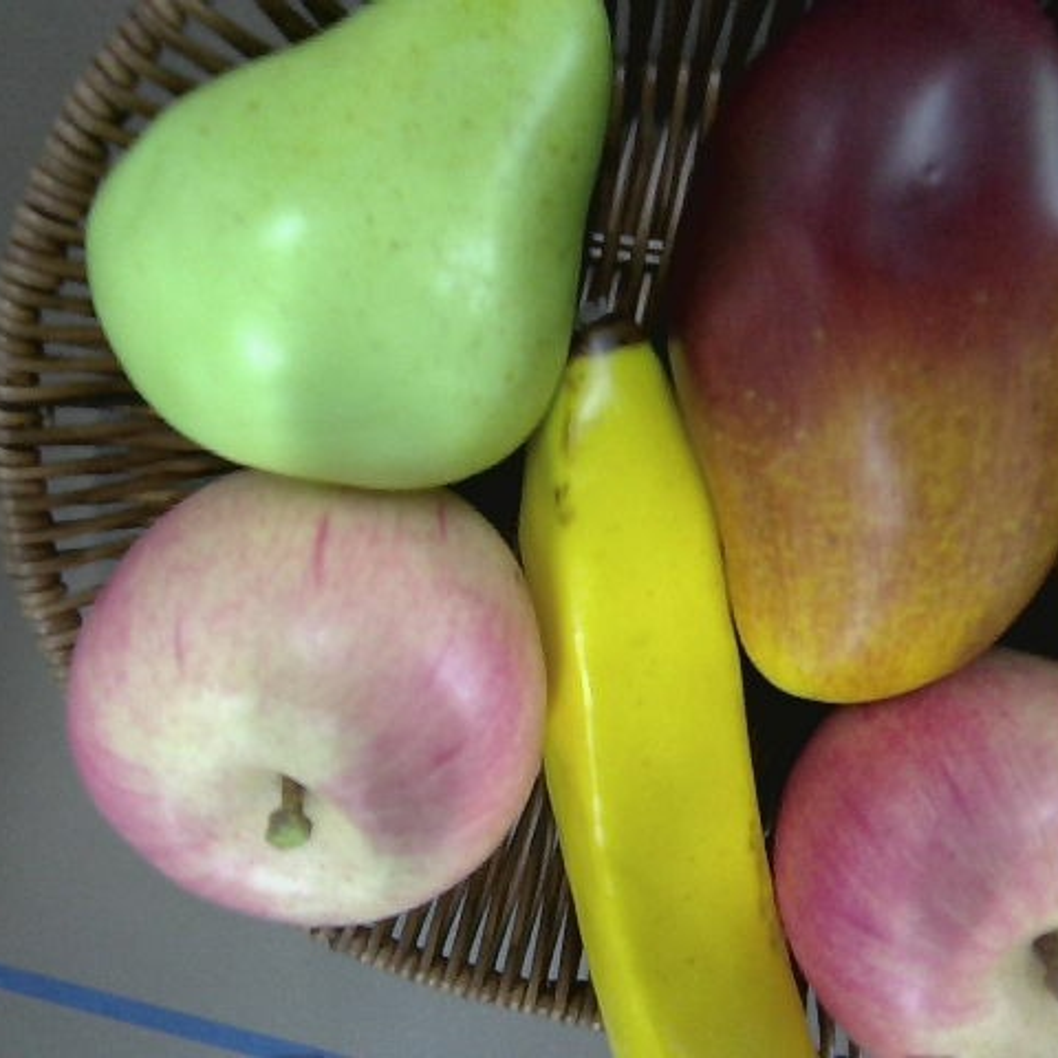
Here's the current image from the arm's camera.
Jaw opening for the pink apple at pixel [309, 695]? -> 2.7 inches
When you look at this picture and think about how far things are from the camera, which would you say is nearer, the banana at pixel [646, 761] or the pink apple at pixel [309, 695]? -> the pink apple
